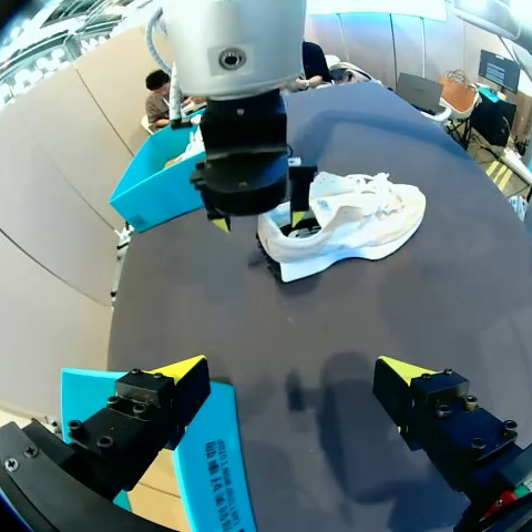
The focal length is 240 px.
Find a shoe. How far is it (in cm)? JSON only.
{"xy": [358, 222], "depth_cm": 30.3}
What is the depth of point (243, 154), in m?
0.170
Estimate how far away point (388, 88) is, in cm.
125.9
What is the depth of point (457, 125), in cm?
143.7
